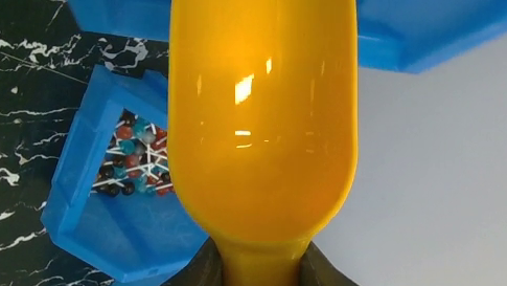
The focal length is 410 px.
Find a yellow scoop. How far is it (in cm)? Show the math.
Position in the image: (263, 80)
Opposite edges: (171, 173), (354, 173)
Size in the image = 354 − 171 = 183 px
Physical size ≈ 5.2 cm
Depth = focal length × physical size ÷ size in the image = 410 × 5.2 ÷ 183 = 11.7 cm
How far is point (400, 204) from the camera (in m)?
0.555
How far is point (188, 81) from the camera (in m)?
0.112
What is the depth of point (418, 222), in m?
0.541
